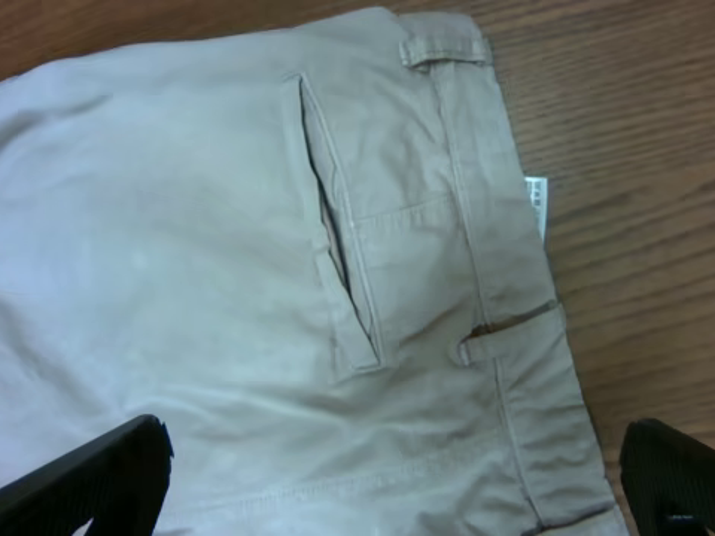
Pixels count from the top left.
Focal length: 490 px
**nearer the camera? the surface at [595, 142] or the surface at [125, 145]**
the surface at [595, 142]

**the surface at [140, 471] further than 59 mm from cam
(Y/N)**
Y

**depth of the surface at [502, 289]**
238 mm

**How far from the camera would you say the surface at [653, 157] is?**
218 mm

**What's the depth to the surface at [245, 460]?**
281 mm

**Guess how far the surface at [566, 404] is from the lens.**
234 mm

